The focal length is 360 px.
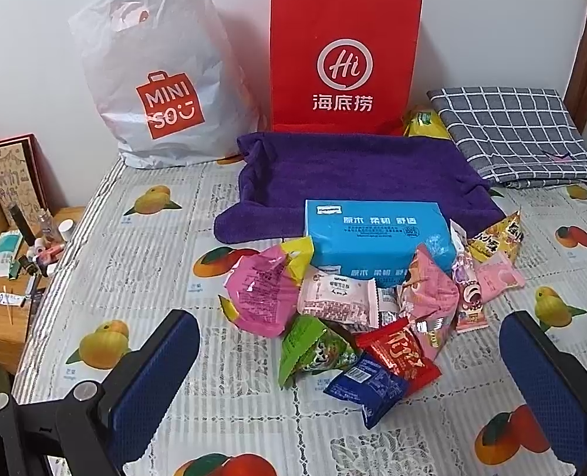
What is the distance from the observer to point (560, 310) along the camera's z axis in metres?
0.332

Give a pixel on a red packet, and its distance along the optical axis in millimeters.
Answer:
(402, 354), 288 millimeters

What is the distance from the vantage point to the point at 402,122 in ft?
1.884

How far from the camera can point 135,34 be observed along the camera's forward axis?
0.394m

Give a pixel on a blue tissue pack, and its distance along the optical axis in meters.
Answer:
(377, 237), 0.352 meters

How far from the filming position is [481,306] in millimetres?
334

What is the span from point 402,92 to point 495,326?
389 millimetres

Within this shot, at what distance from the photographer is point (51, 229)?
66.3 cm

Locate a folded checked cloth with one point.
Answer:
[509, 126]

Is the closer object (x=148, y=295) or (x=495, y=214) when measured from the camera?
(x=148, y=295)

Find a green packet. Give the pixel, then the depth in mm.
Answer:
(318,345), 277 mm

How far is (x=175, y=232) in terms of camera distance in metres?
0.450

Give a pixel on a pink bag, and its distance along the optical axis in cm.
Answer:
[262,291], 31.8 cm

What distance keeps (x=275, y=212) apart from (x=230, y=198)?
4.07 inches

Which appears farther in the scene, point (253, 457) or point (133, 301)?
point (133, 301)

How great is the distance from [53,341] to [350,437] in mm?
312

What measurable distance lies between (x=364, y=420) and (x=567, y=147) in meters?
0.679

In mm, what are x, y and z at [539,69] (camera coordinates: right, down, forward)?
(529, -368, 588)

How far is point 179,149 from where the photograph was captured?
1.784ft

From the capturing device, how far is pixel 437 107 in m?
0.591

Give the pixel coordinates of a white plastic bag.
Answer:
[162, 79]

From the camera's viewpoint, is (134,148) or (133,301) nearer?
(133,301)

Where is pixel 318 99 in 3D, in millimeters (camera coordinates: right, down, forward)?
(36, -218, 540)
